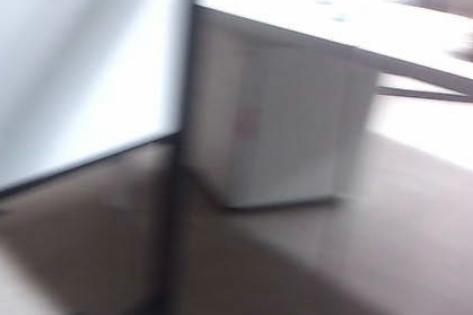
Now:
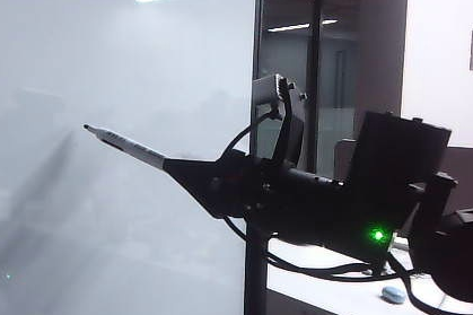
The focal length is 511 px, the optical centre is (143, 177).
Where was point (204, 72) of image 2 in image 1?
out of view
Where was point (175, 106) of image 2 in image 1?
out of view
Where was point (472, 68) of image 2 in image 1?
out of view
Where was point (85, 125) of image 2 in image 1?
out of view
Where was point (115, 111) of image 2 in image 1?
out of view
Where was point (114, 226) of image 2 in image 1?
out of view
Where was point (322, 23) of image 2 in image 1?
out of view
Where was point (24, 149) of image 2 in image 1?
out of view
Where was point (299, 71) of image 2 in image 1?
out of view
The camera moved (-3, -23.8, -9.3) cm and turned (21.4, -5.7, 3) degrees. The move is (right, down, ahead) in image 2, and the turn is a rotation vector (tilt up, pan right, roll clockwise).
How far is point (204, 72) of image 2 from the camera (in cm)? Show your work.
Same point in image 1: out of view, so can't triangulate
Depth by eye ≈ 68.2 cm
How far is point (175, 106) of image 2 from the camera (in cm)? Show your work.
Same point in image 1: out of view, so can't triangulate
Depth by eye ≈ 65.3 cm
